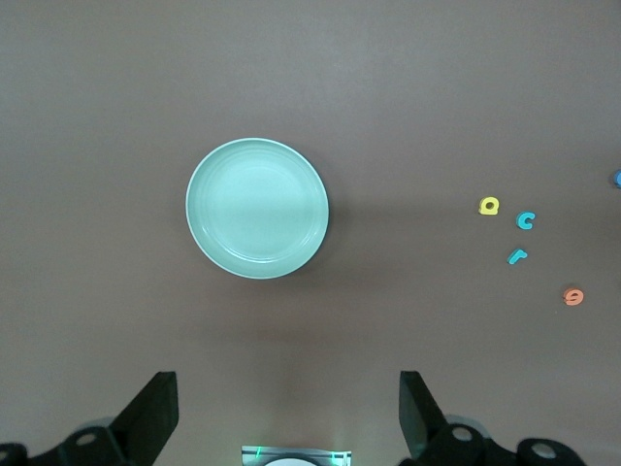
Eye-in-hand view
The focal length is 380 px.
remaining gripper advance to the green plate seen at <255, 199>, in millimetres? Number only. 379
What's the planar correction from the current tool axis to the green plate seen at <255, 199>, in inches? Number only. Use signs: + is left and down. (2.9, -3.3)
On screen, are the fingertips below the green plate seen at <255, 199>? yes
